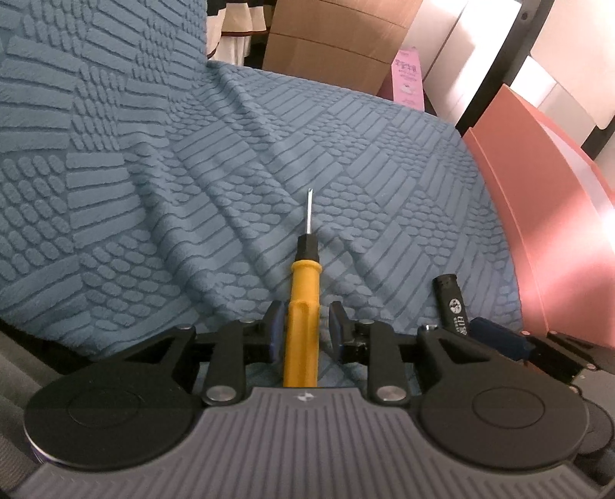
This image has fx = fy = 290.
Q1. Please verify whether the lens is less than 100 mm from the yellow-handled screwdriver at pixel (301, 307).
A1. no

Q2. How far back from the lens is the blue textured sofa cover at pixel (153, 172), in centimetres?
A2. 19.2 cm

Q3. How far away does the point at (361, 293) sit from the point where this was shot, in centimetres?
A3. 19.7 cm

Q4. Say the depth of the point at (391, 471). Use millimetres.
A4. 37 mm

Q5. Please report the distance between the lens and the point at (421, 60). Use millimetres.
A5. 1120 mm

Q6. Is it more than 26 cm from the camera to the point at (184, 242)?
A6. no

